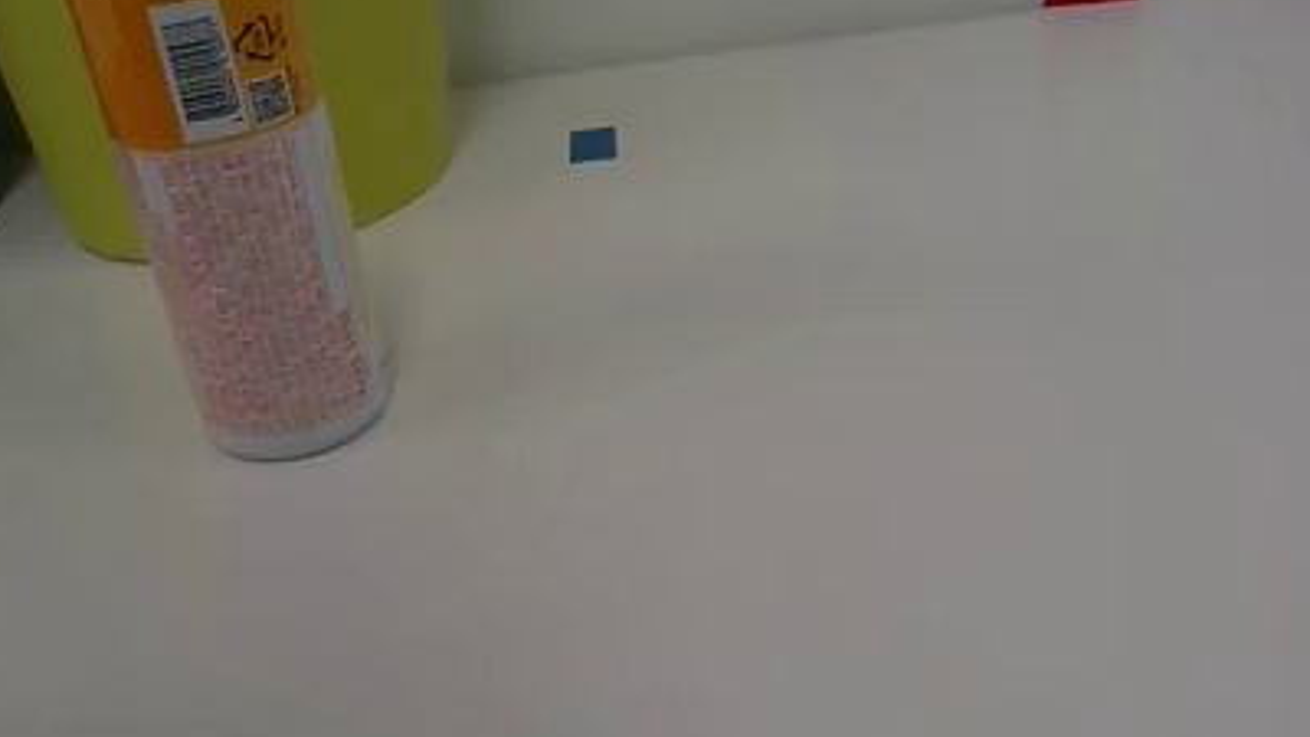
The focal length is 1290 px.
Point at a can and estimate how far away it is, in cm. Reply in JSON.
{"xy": [198, 63], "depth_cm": 28.3}
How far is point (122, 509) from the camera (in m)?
0.333
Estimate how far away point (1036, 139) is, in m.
0.465
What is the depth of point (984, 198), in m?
0.430
